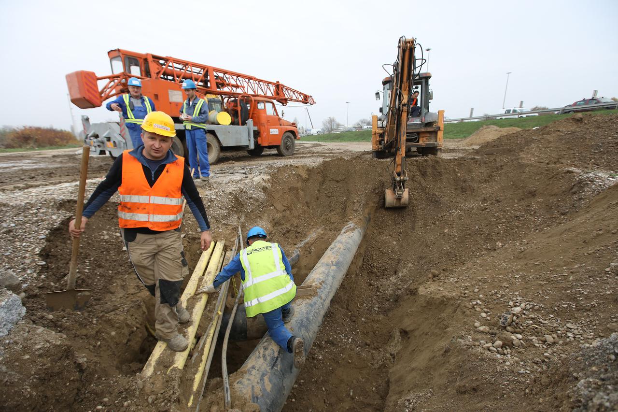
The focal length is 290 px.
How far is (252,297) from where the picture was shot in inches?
107

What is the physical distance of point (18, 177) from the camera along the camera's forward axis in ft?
24.4

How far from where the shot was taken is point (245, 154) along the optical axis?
14.0m

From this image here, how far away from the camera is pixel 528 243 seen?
12.2ft

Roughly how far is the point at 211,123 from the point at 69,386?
870cm

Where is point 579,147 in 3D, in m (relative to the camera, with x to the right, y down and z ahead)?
(5.83, -1.27, 6.26)

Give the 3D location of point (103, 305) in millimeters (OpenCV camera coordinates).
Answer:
(-2222, 1068, 3127)

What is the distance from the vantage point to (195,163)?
645 centimetres

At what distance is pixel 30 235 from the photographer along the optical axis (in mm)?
3445

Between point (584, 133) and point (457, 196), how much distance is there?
3.42 meters

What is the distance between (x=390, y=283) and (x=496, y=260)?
5.22ft

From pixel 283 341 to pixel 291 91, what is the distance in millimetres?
15431

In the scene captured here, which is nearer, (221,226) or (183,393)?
(183,393)

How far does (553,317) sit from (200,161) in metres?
6.17

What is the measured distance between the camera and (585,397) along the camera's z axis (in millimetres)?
1471

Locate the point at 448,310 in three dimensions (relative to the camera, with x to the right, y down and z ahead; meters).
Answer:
(1.49, 1.12, 3.11)

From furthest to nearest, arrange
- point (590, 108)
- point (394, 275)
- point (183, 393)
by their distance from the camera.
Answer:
1. point (590, 108)
2. point (394, 275)
3. point (183, 393)

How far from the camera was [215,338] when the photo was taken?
2.84 metres

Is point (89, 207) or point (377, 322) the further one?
point (377, 322)

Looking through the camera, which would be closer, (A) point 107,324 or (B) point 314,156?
(A) point 107,324

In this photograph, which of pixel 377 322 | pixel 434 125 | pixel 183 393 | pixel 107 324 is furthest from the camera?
pixel 434 125

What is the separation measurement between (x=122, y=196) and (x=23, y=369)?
4.60 ft

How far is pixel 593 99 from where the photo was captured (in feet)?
66.8
